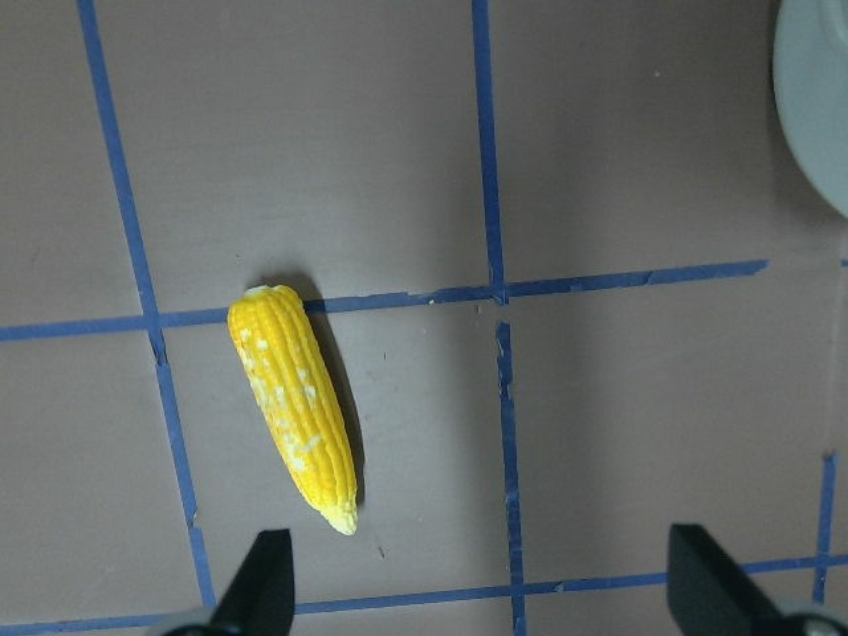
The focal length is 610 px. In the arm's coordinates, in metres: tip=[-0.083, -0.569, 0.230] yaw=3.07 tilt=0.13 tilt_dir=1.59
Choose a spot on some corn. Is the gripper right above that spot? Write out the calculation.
Corn: pixel (272, 334)
Where the gripper would land: (442, 324)
Gap right in the picture ≈ -0.098 m
Gap up in the picture ≈ 0.003 m
Picture right, in the arm's axes = (cos(yaw), sin(yaw)) = (cos(3.07), sin(3.07)) = (-0.997, 0.072)
Picture up, in the arm's axes = (-sin(yaw), cos(yaw)) = (-0.072, -0.997)
Move = gap right * picture right + gap up * picture up = -0.098 * (-0.997, 0.072) + 0.003 * (-0.072, -0.997) = (0.097, -0.010) m
Goal = tip + move = (-0.083, -0.569) + (0.097, -0.010) = (0.014, -0.579) m
Length of the move = sqrt(0.097^2 + (-0.010)^2) = 0.098 m
Lined up (within 0.02 m)? 0.098 >= 0.02, so no
